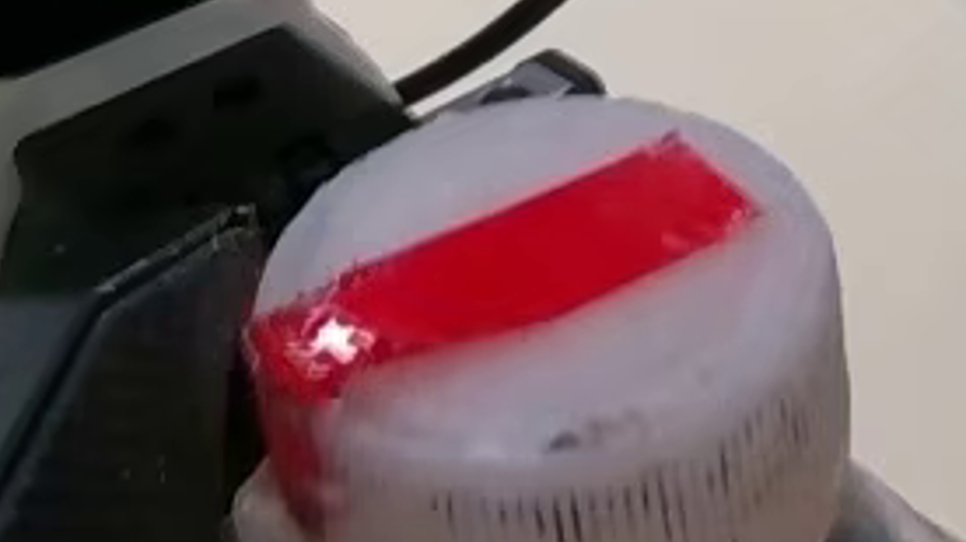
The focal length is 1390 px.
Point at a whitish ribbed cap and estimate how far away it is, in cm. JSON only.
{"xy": [593, 487], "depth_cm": 7.8}
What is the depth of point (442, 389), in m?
0.08
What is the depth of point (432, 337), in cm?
8.4
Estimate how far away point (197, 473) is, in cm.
8.6
